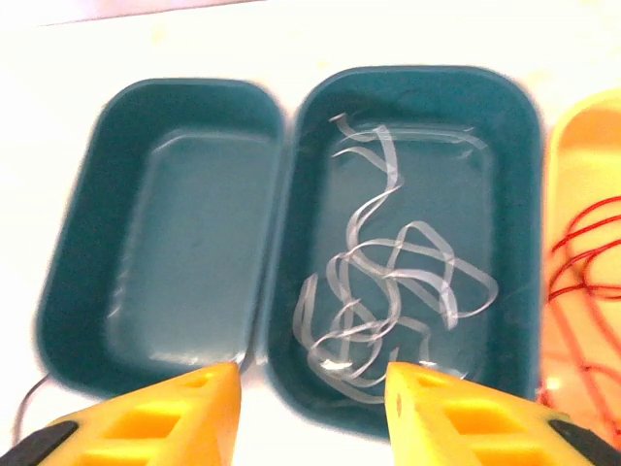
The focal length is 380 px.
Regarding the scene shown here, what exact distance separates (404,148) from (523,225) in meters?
0.118

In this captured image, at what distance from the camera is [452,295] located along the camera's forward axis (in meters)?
0.283

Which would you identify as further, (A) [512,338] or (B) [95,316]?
(B) [95,316]

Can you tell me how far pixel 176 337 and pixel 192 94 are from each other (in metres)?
0.201

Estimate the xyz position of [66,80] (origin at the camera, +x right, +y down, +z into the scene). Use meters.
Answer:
(-0.267, -0.172, 0.413)

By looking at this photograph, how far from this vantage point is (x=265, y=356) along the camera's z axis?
238 mm

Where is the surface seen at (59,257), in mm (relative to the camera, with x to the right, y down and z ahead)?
(-189, 16, 284)

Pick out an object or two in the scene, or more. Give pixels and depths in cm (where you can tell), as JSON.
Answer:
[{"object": "teal tray", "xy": [519, 243], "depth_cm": 24.3}, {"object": "white cables", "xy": [395, 300]}]

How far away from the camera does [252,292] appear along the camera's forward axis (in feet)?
0.819

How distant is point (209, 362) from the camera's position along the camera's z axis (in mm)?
306

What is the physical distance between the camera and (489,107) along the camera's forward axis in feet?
0.895

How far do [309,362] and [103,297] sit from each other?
184mm

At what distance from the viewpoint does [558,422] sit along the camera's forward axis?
0.063 meters

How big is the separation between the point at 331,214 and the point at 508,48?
215 mm

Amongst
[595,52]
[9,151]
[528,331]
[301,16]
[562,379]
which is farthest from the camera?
[9,151]

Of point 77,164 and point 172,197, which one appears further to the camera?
point 77,164

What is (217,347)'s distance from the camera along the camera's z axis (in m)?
0.308

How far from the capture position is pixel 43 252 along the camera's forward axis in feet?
1.197
